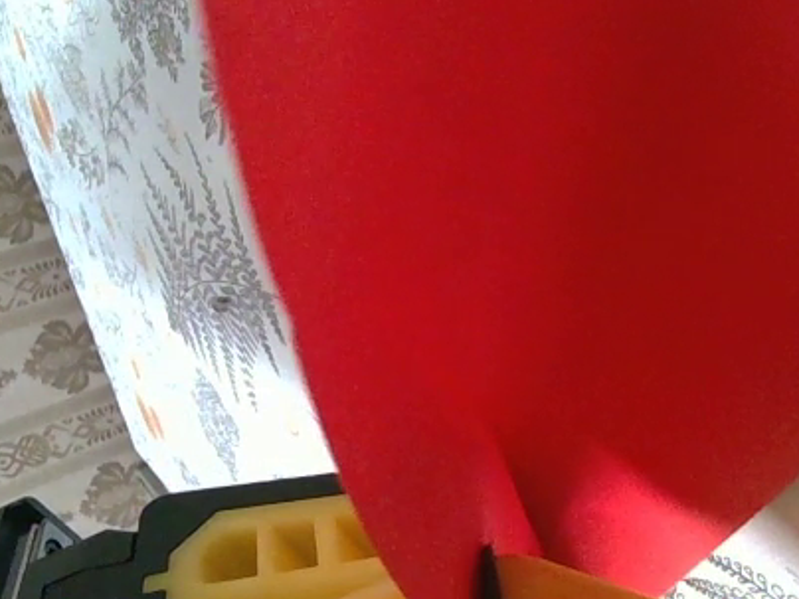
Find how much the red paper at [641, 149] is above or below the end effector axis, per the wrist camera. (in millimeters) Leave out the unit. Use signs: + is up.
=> 52
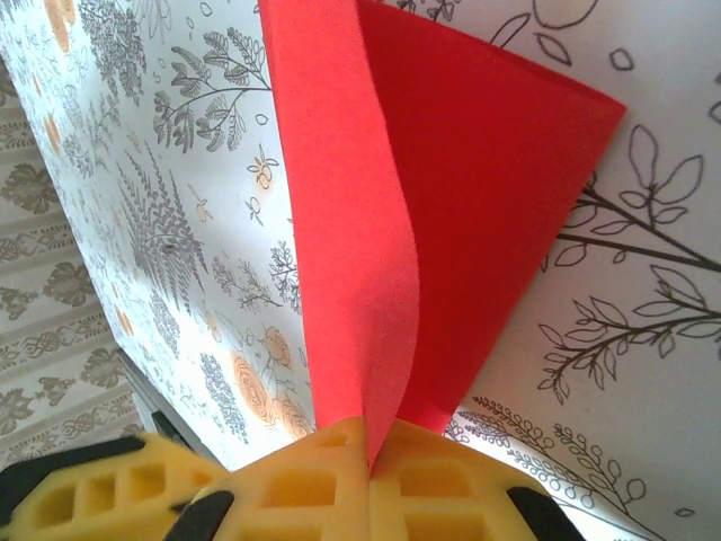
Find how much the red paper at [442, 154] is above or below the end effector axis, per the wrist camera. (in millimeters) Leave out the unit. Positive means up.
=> 59
